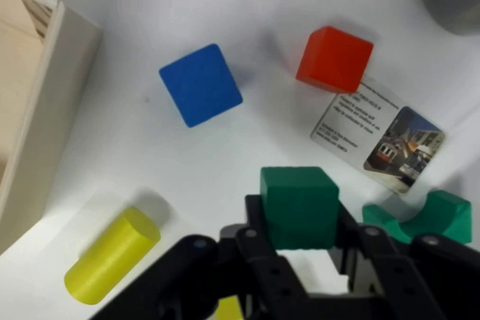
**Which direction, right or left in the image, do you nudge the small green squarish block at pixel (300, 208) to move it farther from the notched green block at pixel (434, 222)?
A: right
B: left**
B

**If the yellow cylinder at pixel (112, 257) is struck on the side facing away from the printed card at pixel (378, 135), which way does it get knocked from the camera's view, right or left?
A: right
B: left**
A

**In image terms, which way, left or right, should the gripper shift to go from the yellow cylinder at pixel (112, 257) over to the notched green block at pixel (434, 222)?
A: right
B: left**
A

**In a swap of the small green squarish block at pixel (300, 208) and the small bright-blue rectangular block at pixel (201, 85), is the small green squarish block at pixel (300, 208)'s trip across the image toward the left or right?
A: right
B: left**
B

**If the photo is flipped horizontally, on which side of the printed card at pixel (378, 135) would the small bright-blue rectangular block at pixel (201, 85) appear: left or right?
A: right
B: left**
A

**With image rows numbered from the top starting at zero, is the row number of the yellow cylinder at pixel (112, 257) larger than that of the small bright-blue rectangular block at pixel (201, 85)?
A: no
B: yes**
B

